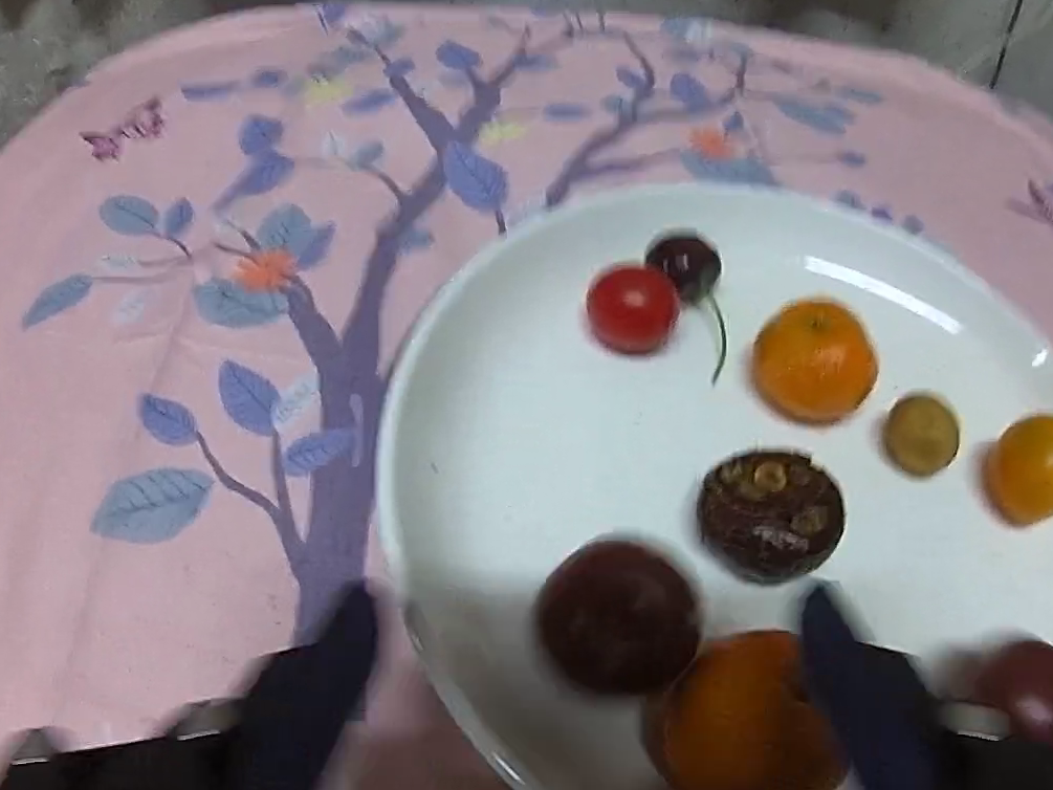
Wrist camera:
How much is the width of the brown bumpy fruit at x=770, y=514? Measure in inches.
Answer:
Probably around 1.6 in.
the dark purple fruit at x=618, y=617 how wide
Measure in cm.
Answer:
About 3.6 cm, judging by the image.
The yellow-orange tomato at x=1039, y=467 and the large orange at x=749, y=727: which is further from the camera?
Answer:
The farther one is the yellow-orange tomato.
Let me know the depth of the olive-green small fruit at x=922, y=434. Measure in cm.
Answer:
Looks like 19.1 cm.
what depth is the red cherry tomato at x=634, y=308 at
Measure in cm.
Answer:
Roughly 20.7 cm.
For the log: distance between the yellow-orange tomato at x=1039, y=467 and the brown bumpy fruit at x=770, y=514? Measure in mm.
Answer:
Somewhere around 103 mm.
